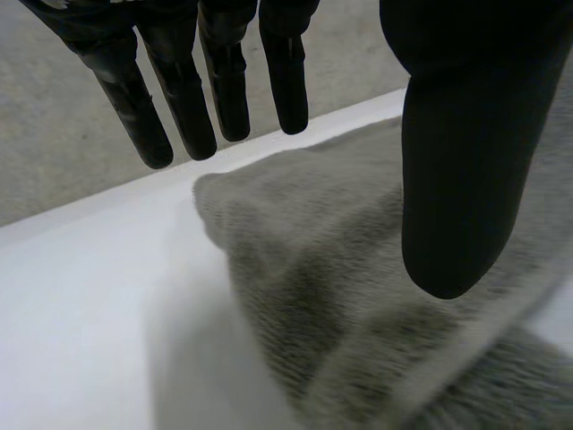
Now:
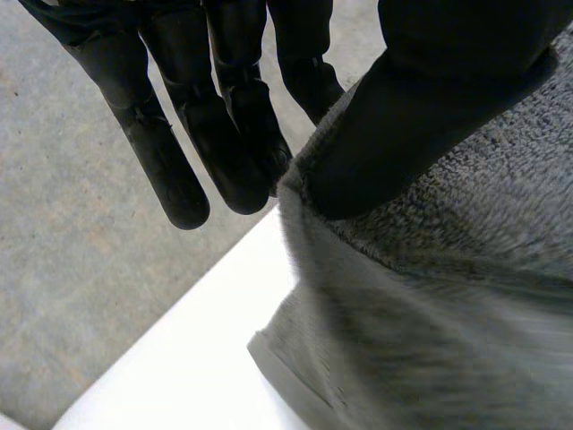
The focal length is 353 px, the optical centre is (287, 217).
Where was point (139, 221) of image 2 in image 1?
[47, 123]
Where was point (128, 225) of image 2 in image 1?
[35, 122]
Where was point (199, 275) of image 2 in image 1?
[87, 193]
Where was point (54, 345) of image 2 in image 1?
out of view
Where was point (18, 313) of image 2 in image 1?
out of view
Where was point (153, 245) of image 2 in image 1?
[53, 150]
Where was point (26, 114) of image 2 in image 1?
out of view
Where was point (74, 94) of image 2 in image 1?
out of view
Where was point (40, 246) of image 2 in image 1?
out of view
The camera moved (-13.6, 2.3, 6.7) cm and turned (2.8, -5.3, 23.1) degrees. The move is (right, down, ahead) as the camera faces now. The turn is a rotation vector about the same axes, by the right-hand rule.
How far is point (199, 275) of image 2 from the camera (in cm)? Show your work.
Same point in image 1: (87, 193)
Lens distortion: small
With the camera's turn undone = (87, 193) rotated by (-2.8, 5.3, -23.1) degrees = (136, 281)
Shift in x = 136 - 199 = -63 px
Pixels from centre = 136 - 287 = -151 px
Depth = (focal length * move right - pixels from centre * move ahead) / shift = (353 * (-13.6) - (-151) * 6.7) / (-63) = (-4800.8 - (-1011.7)) / (-63) = -3789.1 / (-63) = 60.1 cm
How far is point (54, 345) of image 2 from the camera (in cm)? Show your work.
Same point in image 1: out of view, so can't triangulate
Estimated depth: about 51.6 cm
